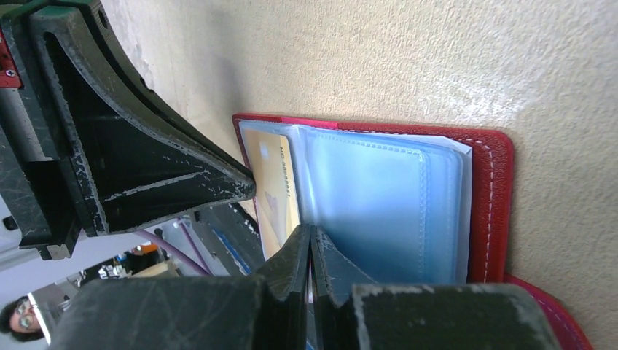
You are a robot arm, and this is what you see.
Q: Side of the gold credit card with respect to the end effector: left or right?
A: left
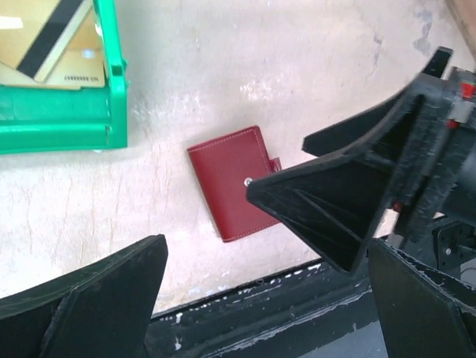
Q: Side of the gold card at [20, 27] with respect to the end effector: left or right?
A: left
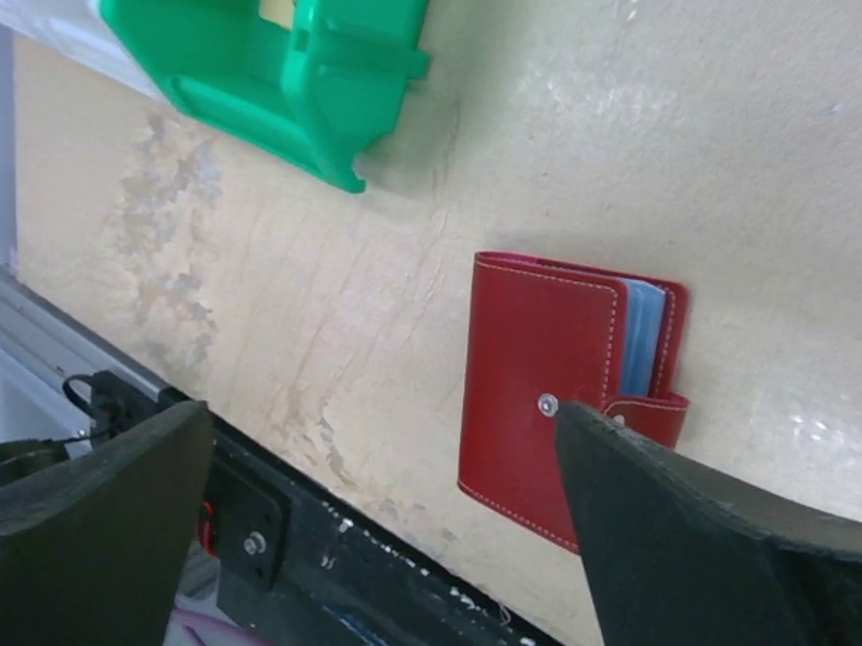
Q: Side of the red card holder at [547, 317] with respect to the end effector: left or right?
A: right
